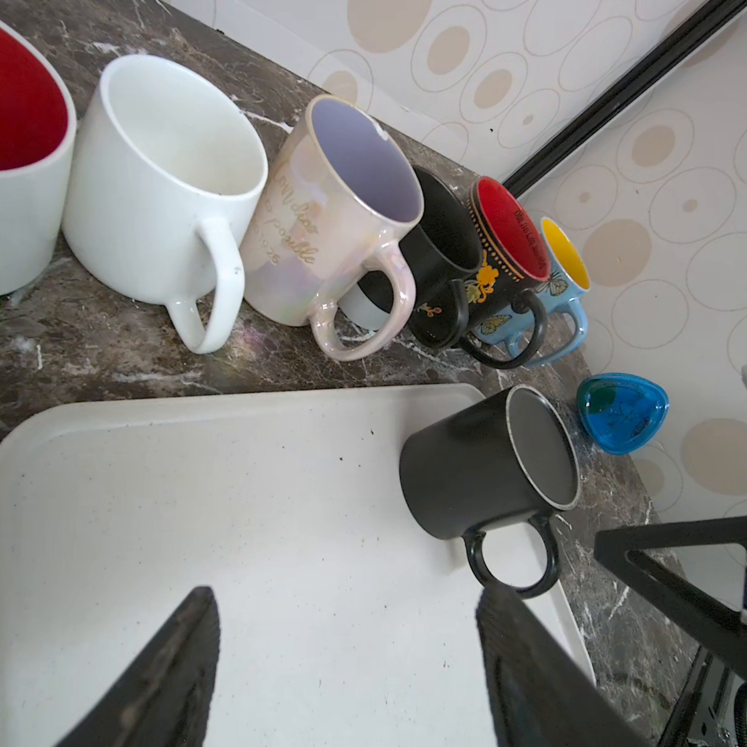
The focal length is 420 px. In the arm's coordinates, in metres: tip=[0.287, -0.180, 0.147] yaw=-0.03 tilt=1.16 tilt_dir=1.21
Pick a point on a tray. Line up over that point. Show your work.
Tray: at (241, 493)
Spot straight below the gripper: (162, 644)
Error right in the picture ≈ 0.027 m
Error up in the picture ≈ 0.068 m
Picture right, in the arm's axes = (cos(yaw), sin(yaw)) = (cos(-0.03), sin(-0.03)) = (1.000, -0.030)
Picture up, in the arm's axes = (-sin(yaw), cos(yaw)) = (0.030, 1.000)
Move = error right · picture right + error up · picture up = 0.027 · (1.000, -0.030) + 0.068 · (0.030, 1.000) = (0.029, 0.067) m
Target = tip + move = (0.287, -0.180) + (0.029, 0.067) = (0.316, -0.113) m
Length of the move = √(0.029² + 0.067²) = 0.073 m
Lined up already (within 0.02 m)? 0.073 ≥ 0.02, so no
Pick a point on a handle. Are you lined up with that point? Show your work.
Handle: at (540, 520)
Spot straight below the gripper: (162, 644)
Error right in the picture ≈ 0.191 m
Error up in the picture ≈ 0.063 m
Picture right, in the arm's axes = (cos(yaw), sin(yaw)) = (cos(-0.03), sin(-0.03)) = (1.000, -0.030)
Picture up, in the arm's axes = (-sin(yaw), cos(yaw)) = (0.030, 1.000)
Move = error right · picture right + error up · picture up = 0.191 · (1.000, -0.030) + 0.063 · (0.030, 1.000) = (0.193, 0.057) m
Target = tip + move = (0.287, -0.180) + (0.193, 0.057) = (0.480, -0.123) m
Length of the move = √(0.193² + 0.057²) = 0.201 m
Lined up (within 0.02 m)? 0.201 ≥ 0.02, so no
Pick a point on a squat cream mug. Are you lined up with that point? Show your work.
Squat cream mug: at (192, 141)
Spot straight below the gripper: (162, 644)
Error right in the picture ≈ -0.056 m (measured in the arm's xy plane; from this camera angle, the point appears right of the landing spot)
Error up in the picture ≈ 0.225 m
Picture right, in the arm's axes = (cos(yaw), sin(yaw)) = (cos(-0.03), sin(-0.03)) = (1.000, -0.030)
Picture up, in the arm's axes = (-sin(yaw), cos(yaw)) = (0.030, 1.000)
Move = error right · picture right + error up · picture up = -0.056 · (1.000, -0.030) + 0.225 · (0.030, 1.000) = (-0.049, 0.227) m
Target = tip + move = (0.287, -0.180) + (-0.049, 0.227) = (0.238, 0.047) m
Length of the move = √((-0.049)² + 0.227²) = 0.232 m
Lined up (within 0.02 m)? 0.232 ≥ 0.02, so no
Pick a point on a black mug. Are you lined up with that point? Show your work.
Black mug: at (487, 468)
Spot straight below the gripper: (162, 644)
Error right in the picture ≈ 0.152 m
Error up in the picture ≈ 0.087 m
Picture right, in the arm's axes = (cos(yaw), sin(yaw)) = (cos(-0.03), sin(-0.03)) = (1.000, -0.030)
Picture up, in the arm's axes = (-sin(yaw), cos(yaw)) = (0.030, 1.000)
Move = error right · picture right + error up · picture up = 0.152 · (1.000, -0.030) + 0.087 · (0.030, 1.000) = (0.155, 0.082) m
Target = tip + move = (0.287, -0.180) + (0.155, 0.082) = (0.442, -0.098) m
Length of the move = √(0.155² + 0.082²) = 0.175 m
Lined up (within 0.02 m)? 0.175 ≥ 0.02, so no
